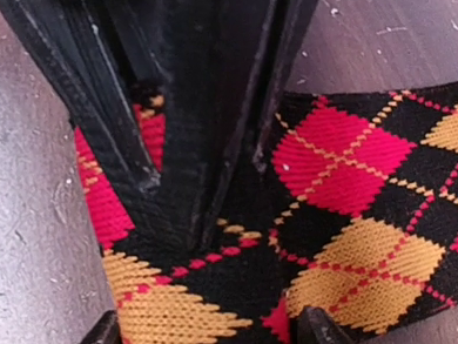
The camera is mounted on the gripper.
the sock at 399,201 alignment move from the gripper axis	5.7 centimetres to the right / 1.9 centimetres up
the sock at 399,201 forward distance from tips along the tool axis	2.9 centimetres
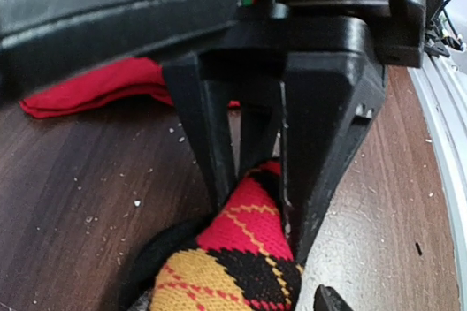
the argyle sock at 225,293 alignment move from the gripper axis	0.4 centimetres to the left / 1.6 centimetres up
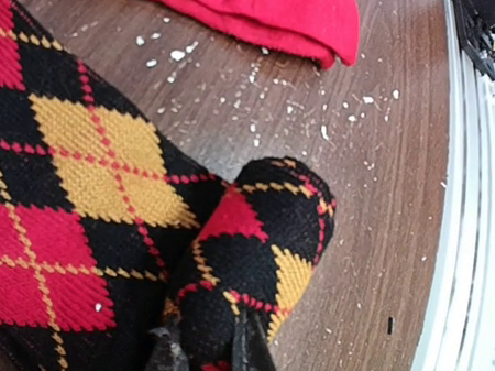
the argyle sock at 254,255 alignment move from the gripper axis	1.1 centimetres to the right / 2.4 centimetres up
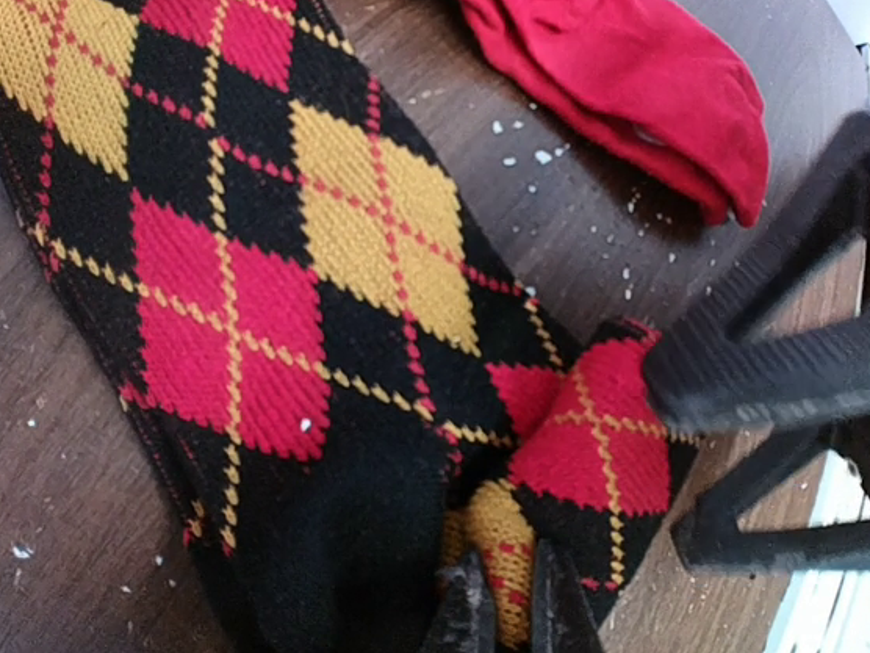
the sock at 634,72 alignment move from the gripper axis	3.9 centimetres to the right / 8.7 centimetres up
